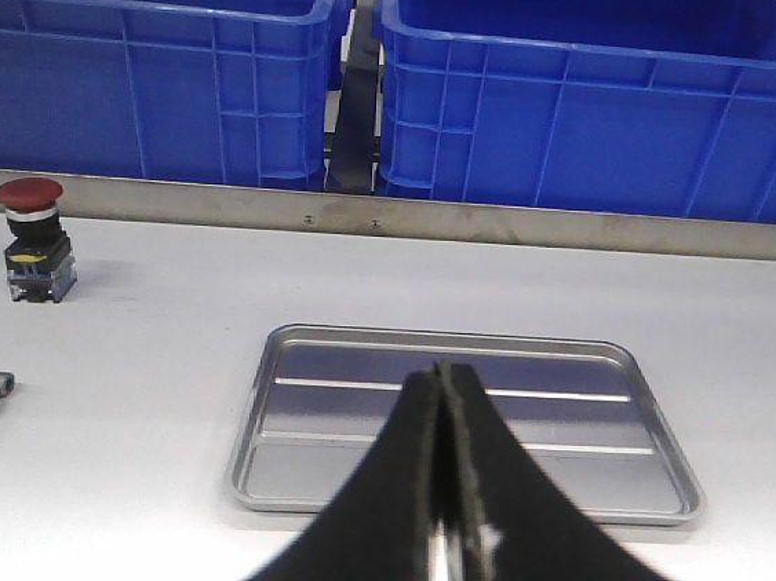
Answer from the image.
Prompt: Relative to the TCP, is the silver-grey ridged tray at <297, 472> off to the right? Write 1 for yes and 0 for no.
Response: 0

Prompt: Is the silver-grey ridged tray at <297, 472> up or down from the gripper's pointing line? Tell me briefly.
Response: It's down.

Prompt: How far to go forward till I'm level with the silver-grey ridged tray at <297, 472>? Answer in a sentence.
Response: Measured along the approach axis, the fingertips are short of the silver-grey ridged tray at <297, 472> by 18.0 centimetres.

